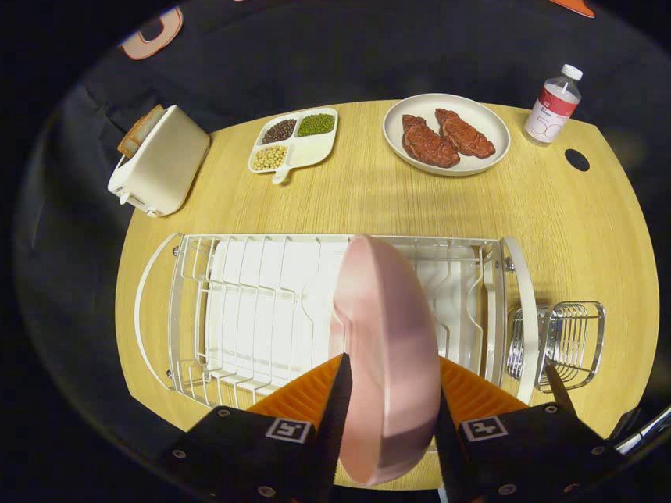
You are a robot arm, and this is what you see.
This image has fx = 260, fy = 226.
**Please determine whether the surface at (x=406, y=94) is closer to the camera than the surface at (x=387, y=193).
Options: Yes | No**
No

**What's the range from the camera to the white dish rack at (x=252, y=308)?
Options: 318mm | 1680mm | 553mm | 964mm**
318mm

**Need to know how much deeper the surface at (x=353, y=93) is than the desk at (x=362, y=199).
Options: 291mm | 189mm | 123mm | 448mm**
123mm

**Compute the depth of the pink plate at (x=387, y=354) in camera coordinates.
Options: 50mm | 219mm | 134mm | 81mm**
81mm

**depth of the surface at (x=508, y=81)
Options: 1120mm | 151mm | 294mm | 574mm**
294mm

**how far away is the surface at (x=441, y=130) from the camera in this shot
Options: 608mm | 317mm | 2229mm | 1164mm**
317mm

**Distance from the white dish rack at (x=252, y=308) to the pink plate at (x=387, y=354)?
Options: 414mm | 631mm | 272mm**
272mm

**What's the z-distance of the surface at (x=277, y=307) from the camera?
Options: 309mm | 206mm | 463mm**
309mm

